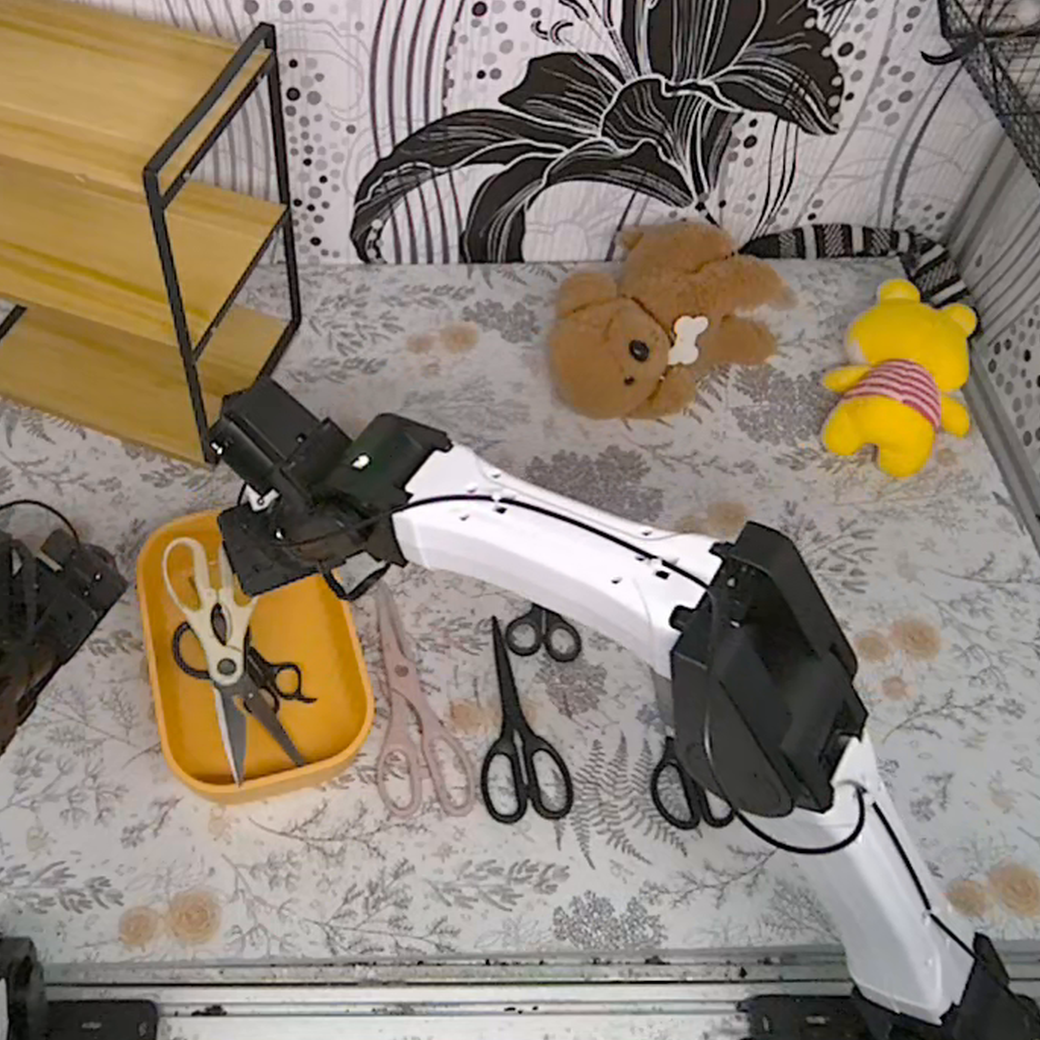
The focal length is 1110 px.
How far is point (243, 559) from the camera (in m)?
0.801
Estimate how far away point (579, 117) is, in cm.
112.6
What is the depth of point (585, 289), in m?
1.098
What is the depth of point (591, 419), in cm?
110.7
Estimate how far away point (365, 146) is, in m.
1.159
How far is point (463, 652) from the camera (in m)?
0.949
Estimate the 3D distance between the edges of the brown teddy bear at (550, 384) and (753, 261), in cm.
22.7
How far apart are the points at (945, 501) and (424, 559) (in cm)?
64.2
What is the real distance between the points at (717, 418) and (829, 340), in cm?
17.2
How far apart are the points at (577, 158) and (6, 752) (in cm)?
82.4
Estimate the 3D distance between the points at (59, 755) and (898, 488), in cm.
79.4
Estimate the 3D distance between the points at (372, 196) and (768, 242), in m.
0.449
